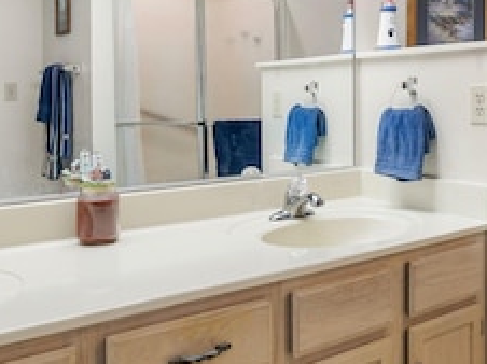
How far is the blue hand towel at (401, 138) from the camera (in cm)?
181.0
